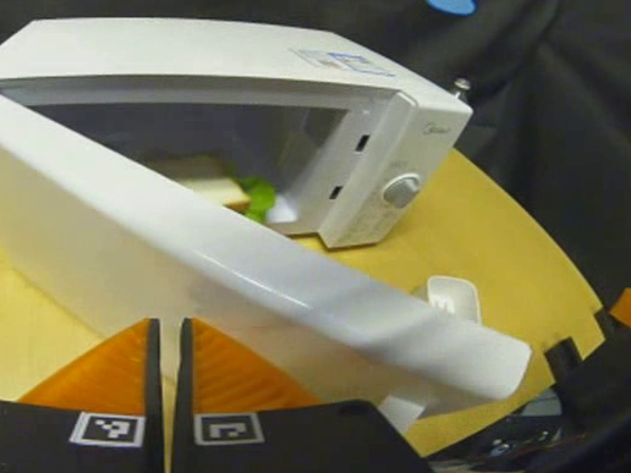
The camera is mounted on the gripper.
Input: Is point [391, 301] more in the foreground than the boxy white microwave oven seen at [235, 94]?
Output: yes
Input: Can you tell if point [44, 444] is closer to the camera than point [322, 326]?
Output: yes
Input: camera to point [303, 367] distance pls
Output: around 150 millimetres
